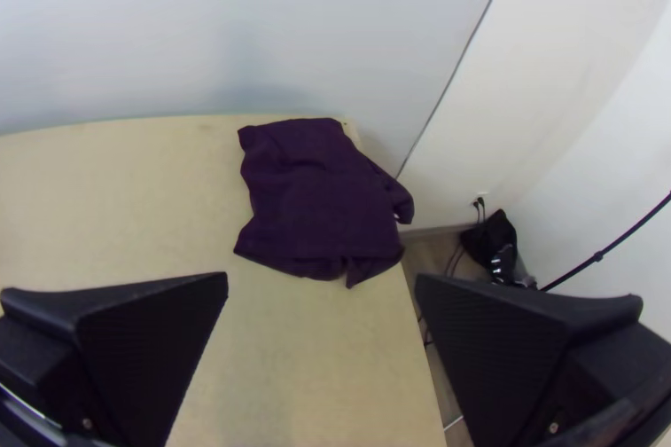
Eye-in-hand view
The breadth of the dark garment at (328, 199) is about 27.2 cm.
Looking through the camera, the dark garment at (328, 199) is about 45.5 cm away.
